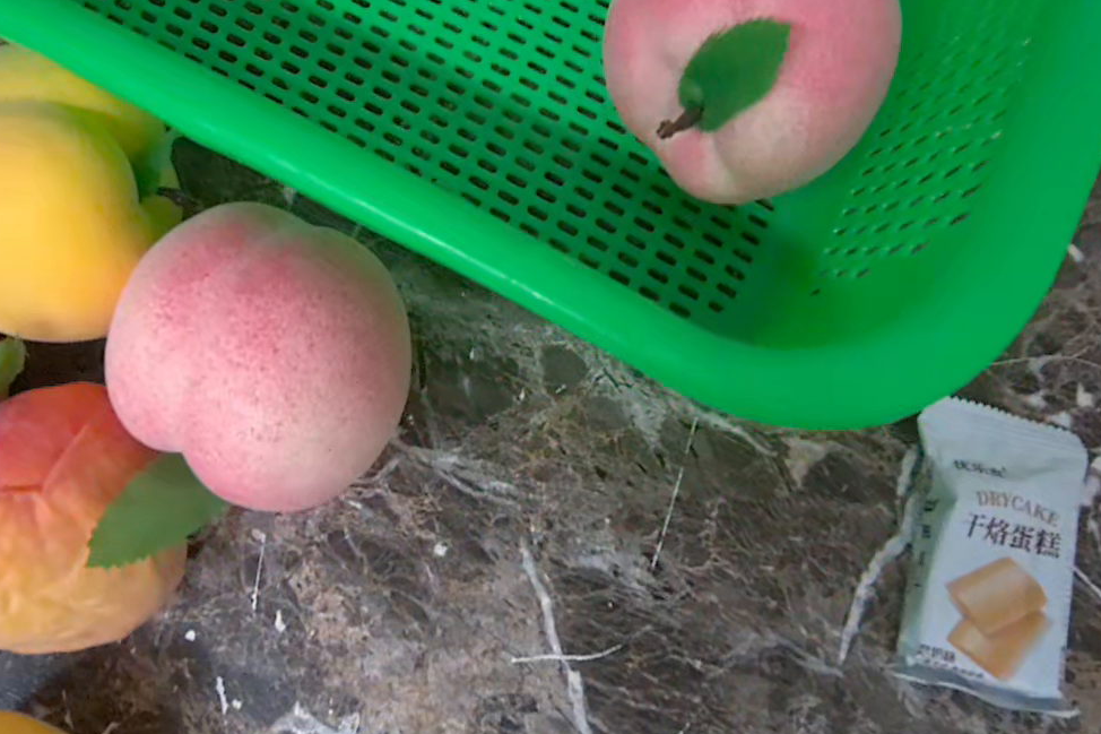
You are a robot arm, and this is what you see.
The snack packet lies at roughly 23.3 cm from the camera.
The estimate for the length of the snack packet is 8.4 cm.
